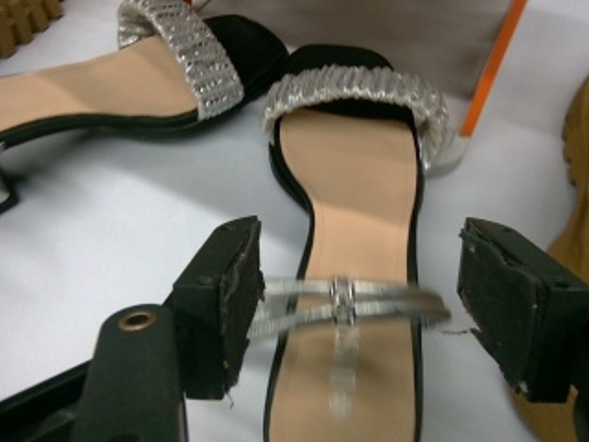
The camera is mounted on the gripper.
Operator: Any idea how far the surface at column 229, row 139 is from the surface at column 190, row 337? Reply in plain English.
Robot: Close to 8.2 inches.
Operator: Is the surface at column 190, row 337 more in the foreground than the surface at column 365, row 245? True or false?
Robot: true
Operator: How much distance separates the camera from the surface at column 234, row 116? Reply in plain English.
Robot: The surface at column 234, row 116 sits about 10.8 inches away.
